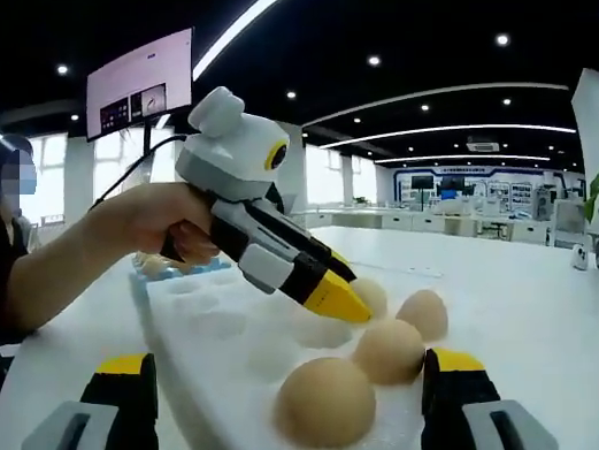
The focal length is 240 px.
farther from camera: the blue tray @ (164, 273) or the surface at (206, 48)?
the surface at (206, 48)
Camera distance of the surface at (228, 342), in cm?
14.6 centimeters
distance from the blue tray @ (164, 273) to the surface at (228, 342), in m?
0.209 meters
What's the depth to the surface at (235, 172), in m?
0.157 meters
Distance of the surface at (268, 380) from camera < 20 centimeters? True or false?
true
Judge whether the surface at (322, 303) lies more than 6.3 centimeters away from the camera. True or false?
true
